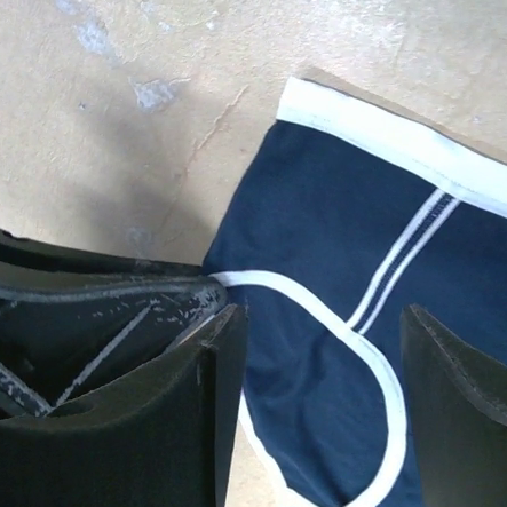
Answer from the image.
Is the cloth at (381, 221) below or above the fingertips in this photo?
above
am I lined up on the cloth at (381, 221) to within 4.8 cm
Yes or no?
yes
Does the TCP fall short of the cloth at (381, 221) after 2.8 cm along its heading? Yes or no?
yes
